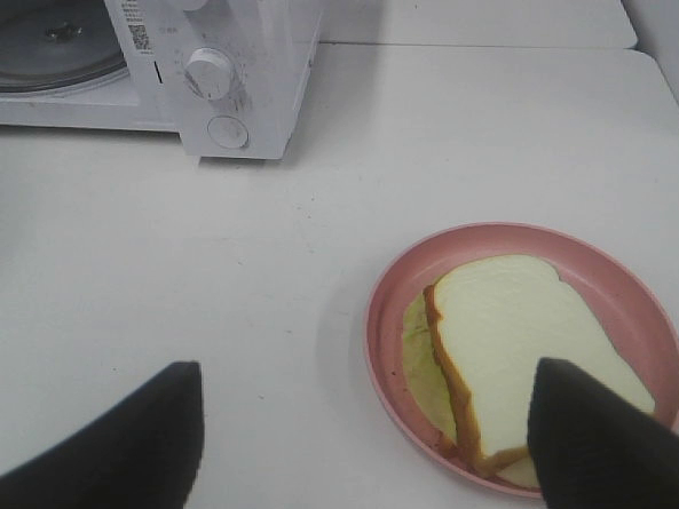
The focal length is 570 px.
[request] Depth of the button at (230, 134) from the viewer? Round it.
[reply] 51 centimeters
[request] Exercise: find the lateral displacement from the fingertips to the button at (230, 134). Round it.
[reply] 11 centimeters left
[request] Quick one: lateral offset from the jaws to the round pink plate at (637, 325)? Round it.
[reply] 20 centimeters right
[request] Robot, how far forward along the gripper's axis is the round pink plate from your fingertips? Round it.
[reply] 26 centimeters
